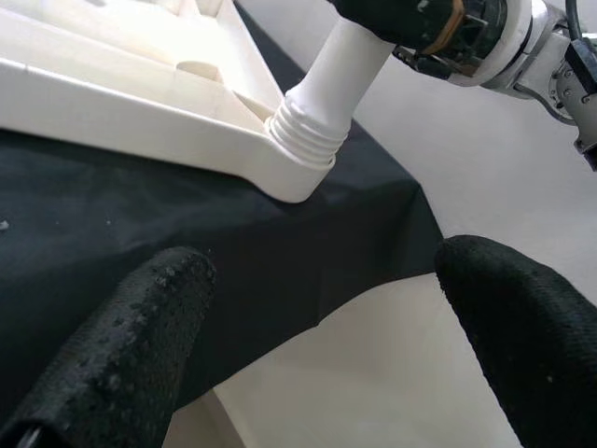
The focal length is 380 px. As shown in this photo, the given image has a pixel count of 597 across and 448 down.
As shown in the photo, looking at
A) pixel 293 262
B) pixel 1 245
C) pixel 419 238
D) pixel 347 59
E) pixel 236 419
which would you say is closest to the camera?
pixel 1 245

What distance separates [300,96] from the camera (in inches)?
11.03

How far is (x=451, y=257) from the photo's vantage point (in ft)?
0.311

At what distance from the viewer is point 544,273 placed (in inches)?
2.91

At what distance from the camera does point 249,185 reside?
1.011 ft

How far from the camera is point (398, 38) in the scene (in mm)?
233

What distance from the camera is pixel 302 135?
0.286m

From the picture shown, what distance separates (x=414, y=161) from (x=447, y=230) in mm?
94

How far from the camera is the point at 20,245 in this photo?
0.194m

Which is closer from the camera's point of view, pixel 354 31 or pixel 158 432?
pixel 158 432

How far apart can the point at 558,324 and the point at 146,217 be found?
226mm

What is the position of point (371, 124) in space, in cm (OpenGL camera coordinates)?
(9.4, 13.2, -51.1)

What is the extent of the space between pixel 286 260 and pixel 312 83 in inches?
5.75

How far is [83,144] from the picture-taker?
0.817 feet

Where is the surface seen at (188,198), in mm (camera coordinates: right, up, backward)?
(-79, 17, -268)

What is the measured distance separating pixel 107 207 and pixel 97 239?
0.079 ft

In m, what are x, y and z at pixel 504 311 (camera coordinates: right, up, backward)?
(0.040, -0.018, -0.076)

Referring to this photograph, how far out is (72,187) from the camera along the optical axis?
0.749ft

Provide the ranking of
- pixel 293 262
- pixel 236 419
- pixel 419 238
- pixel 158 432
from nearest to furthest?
pixel 158 432, pixel 293 262, pixel 419 238, pixel 236 419

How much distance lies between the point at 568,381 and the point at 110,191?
24.6 cm

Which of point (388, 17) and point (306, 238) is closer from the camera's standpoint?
point (388, 17)

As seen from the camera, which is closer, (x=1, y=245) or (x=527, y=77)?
(x=1, y=245)

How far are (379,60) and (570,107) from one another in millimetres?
127
